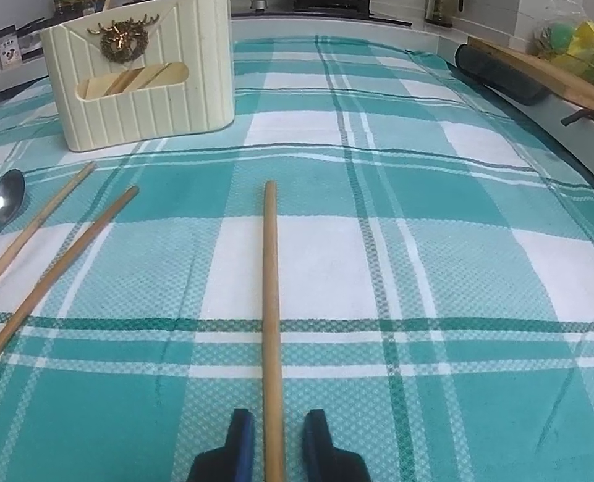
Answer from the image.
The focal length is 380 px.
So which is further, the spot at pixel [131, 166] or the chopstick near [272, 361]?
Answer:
The spot at pixel [131, 166]
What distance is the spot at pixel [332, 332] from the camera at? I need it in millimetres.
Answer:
148 mm
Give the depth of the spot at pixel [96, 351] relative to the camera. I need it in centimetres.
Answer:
13.5 cm
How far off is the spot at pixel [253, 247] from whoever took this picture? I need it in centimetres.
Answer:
18.8 cm
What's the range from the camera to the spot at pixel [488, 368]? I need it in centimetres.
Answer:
13.5 cm
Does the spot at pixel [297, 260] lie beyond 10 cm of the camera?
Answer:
Yes
